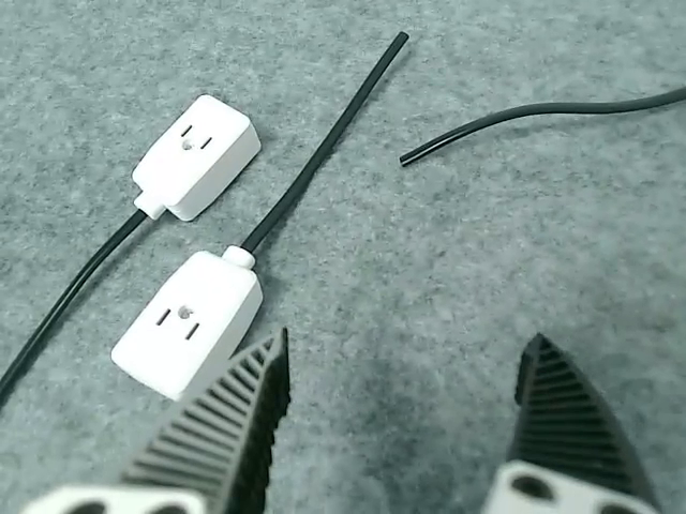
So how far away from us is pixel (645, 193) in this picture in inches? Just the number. 7.3
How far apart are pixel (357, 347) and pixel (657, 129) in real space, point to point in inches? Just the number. 6.1
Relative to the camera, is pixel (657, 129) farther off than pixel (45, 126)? No.
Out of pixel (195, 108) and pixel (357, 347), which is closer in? pixel (357, 347)
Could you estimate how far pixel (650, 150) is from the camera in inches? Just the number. 7.7
